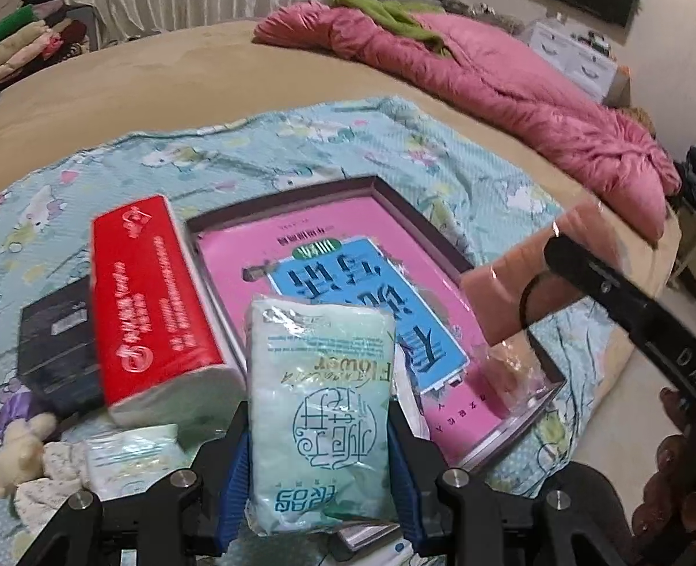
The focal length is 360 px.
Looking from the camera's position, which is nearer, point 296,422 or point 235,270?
point 296,422

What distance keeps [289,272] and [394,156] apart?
0.28 m

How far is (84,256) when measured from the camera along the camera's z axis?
0.31 m

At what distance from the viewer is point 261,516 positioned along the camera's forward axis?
0.274 feet

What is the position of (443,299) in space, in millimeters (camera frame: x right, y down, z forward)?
(91, 14, 327)

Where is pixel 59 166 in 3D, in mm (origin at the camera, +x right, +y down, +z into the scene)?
(-438, -198, 392)

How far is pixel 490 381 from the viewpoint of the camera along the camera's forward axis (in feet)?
0.86

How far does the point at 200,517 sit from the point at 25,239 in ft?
1.50

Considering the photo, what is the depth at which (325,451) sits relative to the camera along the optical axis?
0.308 ft

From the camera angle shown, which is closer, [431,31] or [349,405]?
[349,405]

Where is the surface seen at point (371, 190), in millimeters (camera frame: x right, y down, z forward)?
(28, -109, 408)

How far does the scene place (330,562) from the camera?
0.555ft

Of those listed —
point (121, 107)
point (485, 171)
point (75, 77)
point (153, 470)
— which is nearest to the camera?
point (153, 470)

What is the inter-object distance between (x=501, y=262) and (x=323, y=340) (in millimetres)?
121

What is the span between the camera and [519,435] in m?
0.22

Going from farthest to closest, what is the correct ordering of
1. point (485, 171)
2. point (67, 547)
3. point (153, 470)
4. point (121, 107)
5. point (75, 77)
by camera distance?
1. point (75, 77)
2. point (121, 107)
3. point (485, 171)
4. point (153, 470)
5. point (67, 547)

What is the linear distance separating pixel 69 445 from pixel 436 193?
0.44 meters

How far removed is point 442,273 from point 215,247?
22.3 centimetres

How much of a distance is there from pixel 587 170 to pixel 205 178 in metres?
0.70

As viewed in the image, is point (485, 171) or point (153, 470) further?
point (485, 171)

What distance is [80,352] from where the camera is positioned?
0.18 meters

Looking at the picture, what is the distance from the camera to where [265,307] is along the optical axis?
106 mm

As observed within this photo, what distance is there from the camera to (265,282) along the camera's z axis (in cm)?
30.2
